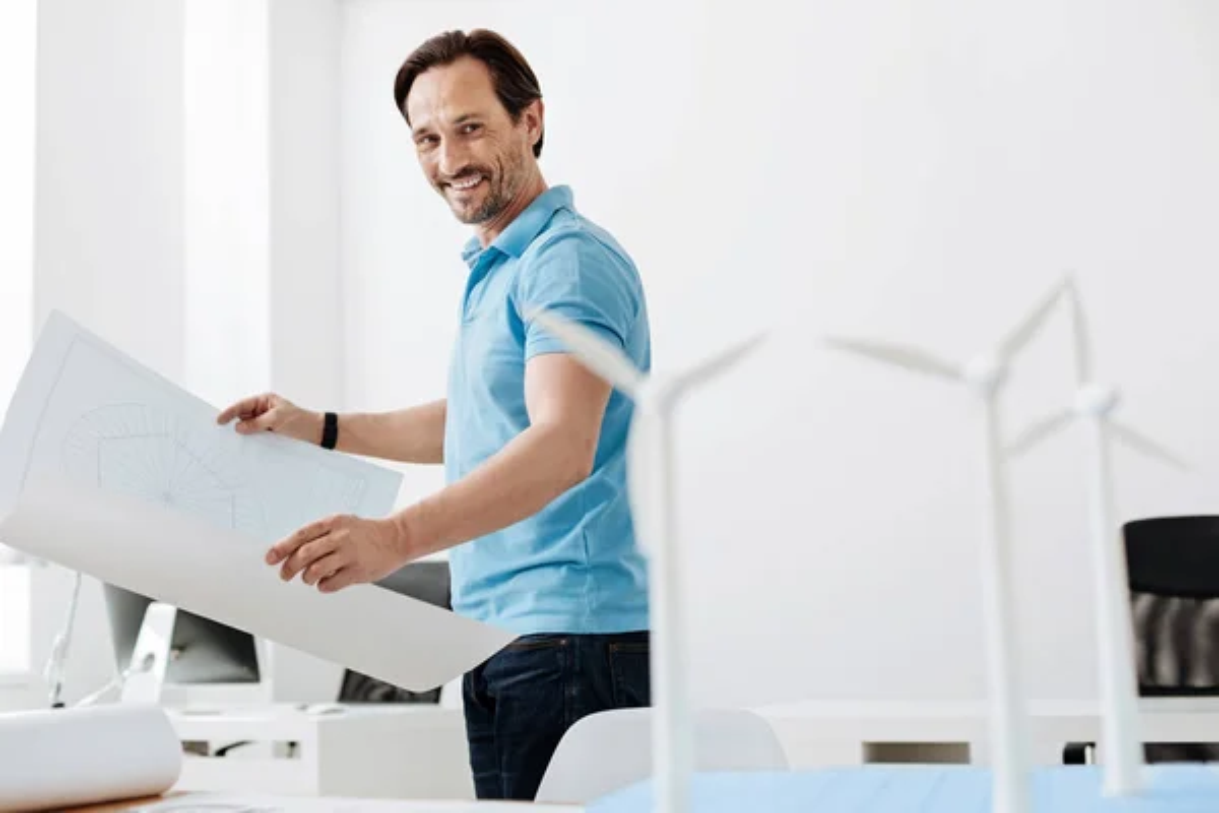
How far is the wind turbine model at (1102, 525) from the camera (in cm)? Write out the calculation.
Opposite edges: (1064, 278), (1131, 792)
Actual span ≈ 29.8 cm
Span in pixels = sqrt((1131 - 1064)^2 + (792 - 278)^2) = 518 px
Focal length ≈ 1480 px
Depth = focal length * actual span / span in pixels = 1480 * 29.8 / 518 = 85.1 cm
